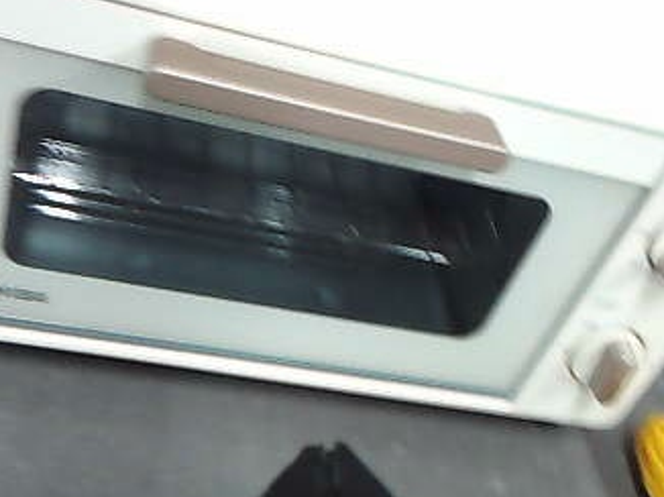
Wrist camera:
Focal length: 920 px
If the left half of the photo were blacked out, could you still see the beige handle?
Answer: No.
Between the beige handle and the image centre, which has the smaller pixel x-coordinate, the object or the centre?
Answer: The object.
